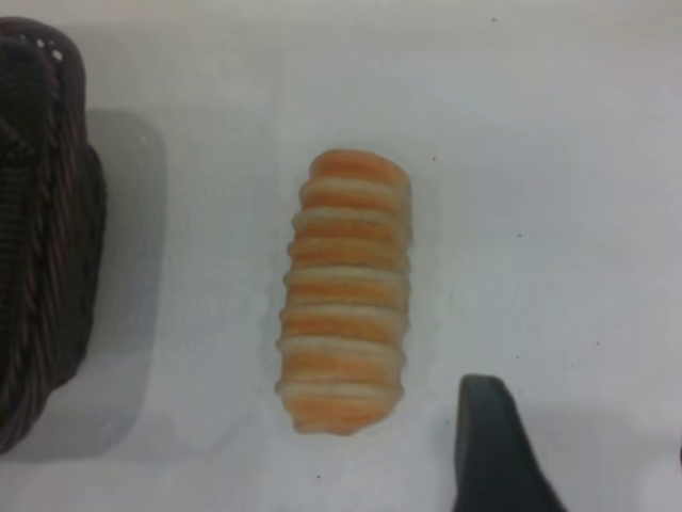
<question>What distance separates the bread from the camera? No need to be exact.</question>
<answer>308 millimeters</answer>
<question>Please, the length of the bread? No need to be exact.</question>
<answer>142 millimeters</answer>
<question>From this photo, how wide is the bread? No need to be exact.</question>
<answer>61 millimeters</answer>
